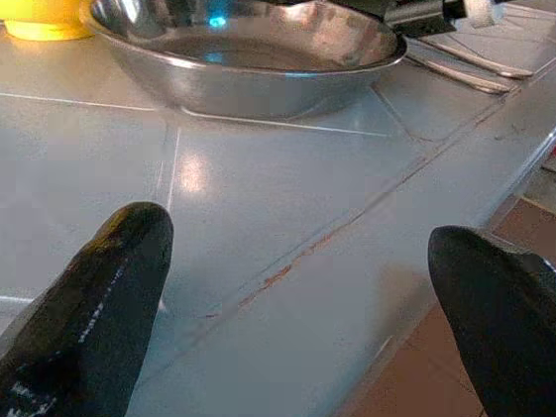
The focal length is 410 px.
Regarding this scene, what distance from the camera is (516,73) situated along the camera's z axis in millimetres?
277

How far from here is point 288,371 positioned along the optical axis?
3.63 inches

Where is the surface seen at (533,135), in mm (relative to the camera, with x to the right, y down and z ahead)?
(130, -37, 205)

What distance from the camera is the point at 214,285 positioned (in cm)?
10.9

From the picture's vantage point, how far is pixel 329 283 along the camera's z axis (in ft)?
0.375

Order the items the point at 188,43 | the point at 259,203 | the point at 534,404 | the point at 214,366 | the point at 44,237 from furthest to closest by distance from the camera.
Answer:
the point at 188,43
the point at 259,203
the point at 44,237
the point at 214,366
the point at 534,404

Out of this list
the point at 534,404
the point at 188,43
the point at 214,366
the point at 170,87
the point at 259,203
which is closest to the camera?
the point at 534,404

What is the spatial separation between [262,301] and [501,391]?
5.7 centimetres

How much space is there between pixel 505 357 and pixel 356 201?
8.1 centimetres

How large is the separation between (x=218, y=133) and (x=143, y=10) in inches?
4.47

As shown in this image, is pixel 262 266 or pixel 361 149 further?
pixel 361 149

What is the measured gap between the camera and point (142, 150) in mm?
158

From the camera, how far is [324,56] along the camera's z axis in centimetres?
24.7

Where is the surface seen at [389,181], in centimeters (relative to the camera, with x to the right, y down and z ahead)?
(4.4, -1.1, 15.9)

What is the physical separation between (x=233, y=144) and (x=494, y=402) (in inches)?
5.02

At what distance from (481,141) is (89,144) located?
17.6 cm

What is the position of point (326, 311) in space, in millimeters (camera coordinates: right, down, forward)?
(13, 27, 107)

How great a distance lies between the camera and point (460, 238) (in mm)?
92

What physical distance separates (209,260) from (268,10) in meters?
0.200

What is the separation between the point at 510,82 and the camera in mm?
266

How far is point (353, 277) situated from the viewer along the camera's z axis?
0.117 meters

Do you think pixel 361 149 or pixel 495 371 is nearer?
pixel 495 371

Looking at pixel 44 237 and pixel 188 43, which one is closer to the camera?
pixel 44 237
